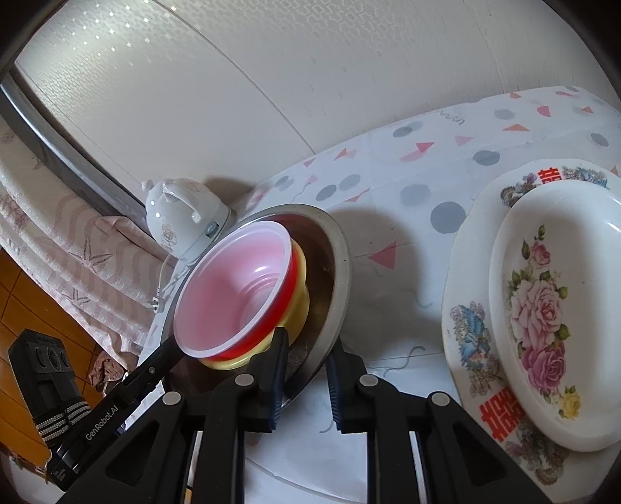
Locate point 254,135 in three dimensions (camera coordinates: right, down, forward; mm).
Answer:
(-96, -245, 382)

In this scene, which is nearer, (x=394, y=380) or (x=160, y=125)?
(x=394, y=380)

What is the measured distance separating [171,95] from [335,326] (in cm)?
48.2

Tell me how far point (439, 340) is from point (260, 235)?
14.2 cm

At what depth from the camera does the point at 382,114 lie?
316mm

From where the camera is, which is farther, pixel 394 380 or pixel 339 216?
pixel 339 216

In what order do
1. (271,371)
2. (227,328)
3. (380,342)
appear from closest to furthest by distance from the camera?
(271,371)
(380,342)
(227,328)

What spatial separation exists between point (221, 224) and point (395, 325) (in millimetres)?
368

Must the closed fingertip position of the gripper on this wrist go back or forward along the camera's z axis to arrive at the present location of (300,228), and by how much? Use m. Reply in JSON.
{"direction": "forward", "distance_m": 0.041}

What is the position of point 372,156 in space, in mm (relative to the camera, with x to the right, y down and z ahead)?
(87, -149, 282)

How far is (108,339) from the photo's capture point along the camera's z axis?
0.742 m

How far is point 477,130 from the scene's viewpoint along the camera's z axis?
188 mm

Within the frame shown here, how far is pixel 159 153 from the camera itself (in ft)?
1.350

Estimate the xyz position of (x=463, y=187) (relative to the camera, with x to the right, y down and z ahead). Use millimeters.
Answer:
(137, -72, 167)

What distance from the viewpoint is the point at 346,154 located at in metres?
0.329

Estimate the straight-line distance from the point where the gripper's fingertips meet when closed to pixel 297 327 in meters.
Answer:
0.008

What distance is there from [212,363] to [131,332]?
2.556ft

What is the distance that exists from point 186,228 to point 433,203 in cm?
37.6

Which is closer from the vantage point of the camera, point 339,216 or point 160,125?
point 339,216

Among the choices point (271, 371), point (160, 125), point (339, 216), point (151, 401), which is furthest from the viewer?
point (160, 125)

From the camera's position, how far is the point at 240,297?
19.8 centimetres

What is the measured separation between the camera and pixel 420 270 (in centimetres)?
15.6

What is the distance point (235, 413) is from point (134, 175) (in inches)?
25.23

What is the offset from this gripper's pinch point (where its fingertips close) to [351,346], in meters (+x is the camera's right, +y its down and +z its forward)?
(0.030, 0.017, 0.029)

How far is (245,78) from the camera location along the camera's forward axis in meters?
0.289

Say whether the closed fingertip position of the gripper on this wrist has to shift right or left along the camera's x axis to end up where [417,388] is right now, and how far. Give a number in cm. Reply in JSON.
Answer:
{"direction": "right", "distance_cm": 6.4}

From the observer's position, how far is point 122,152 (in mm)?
397
